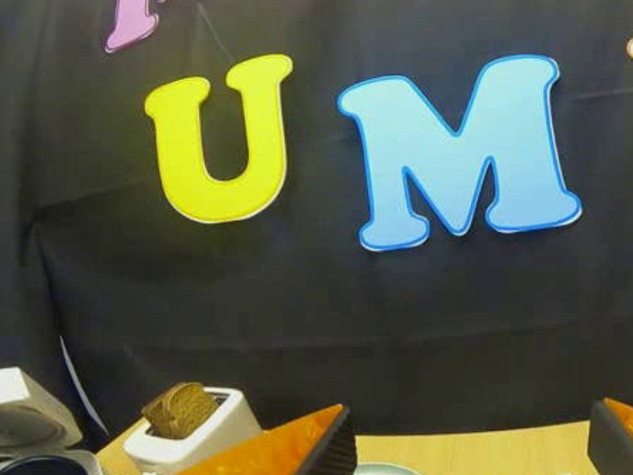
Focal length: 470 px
From the lens, the point at (333,192) is about 71.5 centimetres away.
The toaster @ (209,441) has a depth from the camera of 52.8 centimetres.
In this image, the depth of the wooden table @ (480,467) is roughly 53.6 centimetres.
The segment joining the toaster @ (209,441) and the wooden table @ (480,467) has a length of 36.5 centimetres.
The point at (270,135) and the point at (165,379) differ in depth, and the closer of them is the point at (270,135).
